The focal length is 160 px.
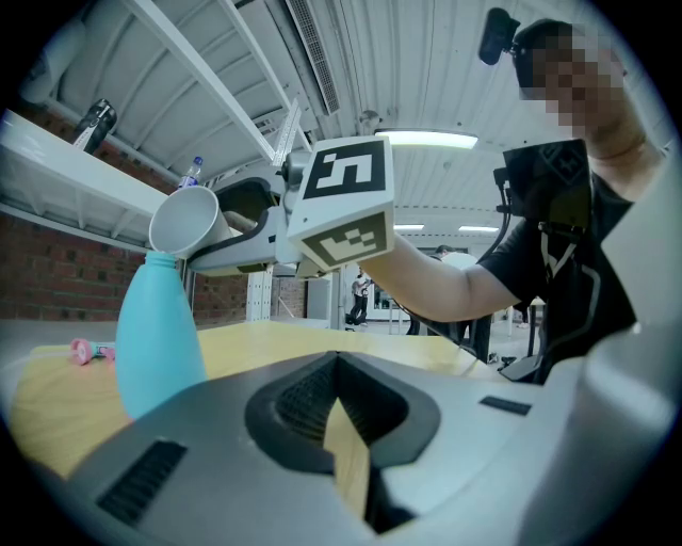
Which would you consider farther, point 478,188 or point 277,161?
point 478,188

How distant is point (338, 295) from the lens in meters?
2.33

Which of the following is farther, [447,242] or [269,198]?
[447,242]

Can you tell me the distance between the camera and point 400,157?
204.0 cm

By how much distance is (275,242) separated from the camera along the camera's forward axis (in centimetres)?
12.8

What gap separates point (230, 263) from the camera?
0.409ft

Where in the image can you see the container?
(158, 335)

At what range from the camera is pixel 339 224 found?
0.304ft

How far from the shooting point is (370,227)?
3.98 inches

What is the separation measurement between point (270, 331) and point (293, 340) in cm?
10.6

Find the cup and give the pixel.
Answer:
(190, 219)

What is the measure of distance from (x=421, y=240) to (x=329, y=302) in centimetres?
409.6

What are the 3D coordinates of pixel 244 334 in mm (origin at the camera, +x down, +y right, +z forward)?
(157, -243, 364)

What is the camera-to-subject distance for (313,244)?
0.11m

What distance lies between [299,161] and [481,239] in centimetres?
592.9

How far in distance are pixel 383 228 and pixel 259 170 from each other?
0.15 meters

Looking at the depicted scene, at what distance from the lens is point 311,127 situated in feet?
4.35

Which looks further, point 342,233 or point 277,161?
point 277,161

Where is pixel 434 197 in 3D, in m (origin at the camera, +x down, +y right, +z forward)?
(-1.601, 2.005, 2.946)
